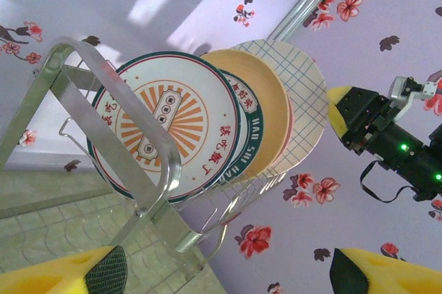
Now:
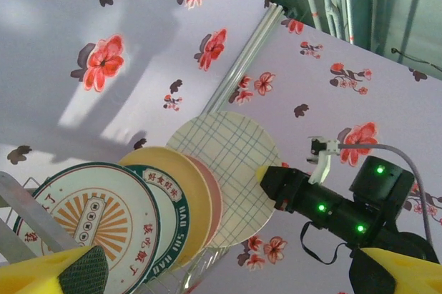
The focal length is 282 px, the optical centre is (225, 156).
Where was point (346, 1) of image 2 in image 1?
out of view
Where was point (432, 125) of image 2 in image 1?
out of view
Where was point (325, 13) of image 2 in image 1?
out of view
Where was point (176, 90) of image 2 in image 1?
[250, 0]
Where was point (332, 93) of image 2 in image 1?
[435, 25]
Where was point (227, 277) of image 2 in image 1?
[269, 208]
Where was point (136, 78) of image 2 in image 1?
out of view
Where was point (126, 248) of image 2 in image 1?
[200, 148]
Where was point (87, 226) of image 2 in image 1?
[161, 119]
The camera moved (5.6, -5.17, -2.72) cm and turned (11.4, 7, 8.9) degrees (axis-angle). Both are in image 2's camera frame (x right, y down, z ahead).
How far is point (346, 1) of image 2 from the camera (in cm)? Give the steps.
Match in image 1: out of view, so can't triangulate
Depth by eye ~ 275.6 cm
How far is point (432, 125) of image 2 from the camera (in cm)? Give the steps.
Match in image 1: out of view, so can't triangulate
Depth by eye ~ 62.8 cm
